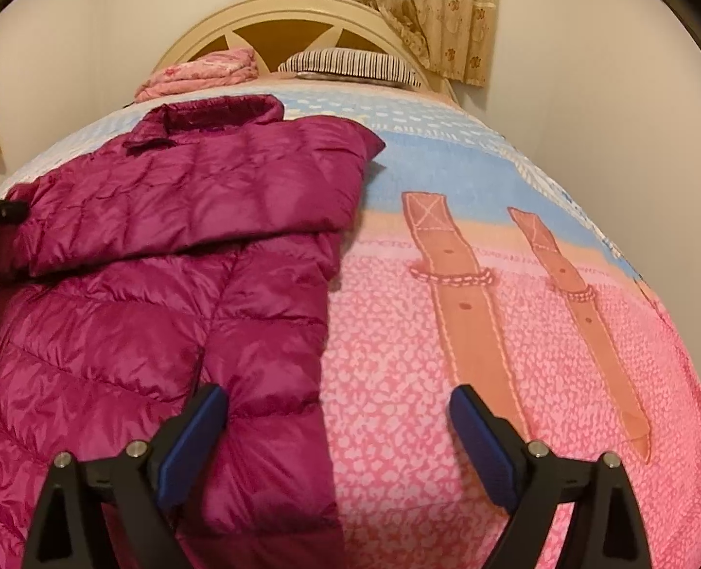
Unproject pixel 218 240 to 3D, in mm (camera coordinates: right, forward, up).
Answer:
(-78, 164, 28)

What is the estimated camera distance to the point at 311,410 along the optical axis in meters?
0.11

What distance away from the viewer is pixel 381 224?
23.5 centimetres

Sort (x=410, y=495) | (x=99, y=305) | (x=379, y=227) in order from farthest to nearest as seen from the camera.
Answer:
(x=379, y=227) > (x=99, y=305) > (x=410, y=495)

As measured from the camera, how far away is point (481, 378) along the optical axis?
13.6cm

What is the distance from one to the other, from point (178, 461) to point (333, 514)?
0.06m

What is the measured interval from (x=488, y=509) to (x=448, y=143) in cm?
51.9

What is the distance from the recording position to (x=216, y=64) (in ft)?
3.28

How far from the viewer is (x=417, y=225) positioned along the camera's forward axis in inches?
9.39

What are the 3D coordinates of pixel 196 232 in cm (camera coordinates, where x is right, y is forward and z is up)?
(-9.0, 15.8, 3.2)

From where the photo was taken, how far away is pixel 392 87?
1.14 meters

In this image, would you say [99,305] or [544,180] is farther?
[544,180]

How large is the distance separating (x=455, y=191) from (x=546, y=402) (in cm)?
24.2

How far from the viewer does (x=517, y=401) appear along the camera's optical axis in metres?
0.13

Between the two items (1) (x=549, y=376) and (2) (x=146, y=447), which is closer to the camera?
(2) (x=146, y=447)

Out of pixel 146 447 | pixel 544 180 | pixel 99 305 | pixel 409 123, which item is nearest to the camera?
pixel 146 447

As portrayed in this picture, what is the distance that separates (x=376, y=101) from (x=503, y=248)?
684 millimetres

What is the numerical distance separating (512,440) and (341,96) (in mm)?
868

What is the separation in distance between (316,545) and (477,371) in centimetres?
11.1

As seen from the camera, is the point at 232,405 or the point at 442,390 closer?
the point at 232,405

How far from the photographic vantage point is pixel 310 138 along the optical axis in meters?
0.24

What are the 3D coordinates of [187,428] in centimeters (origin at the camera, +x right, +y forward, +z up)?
(-4.9, 7.2, -4.3)

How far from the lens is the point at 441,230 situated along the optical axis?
0.24 metres
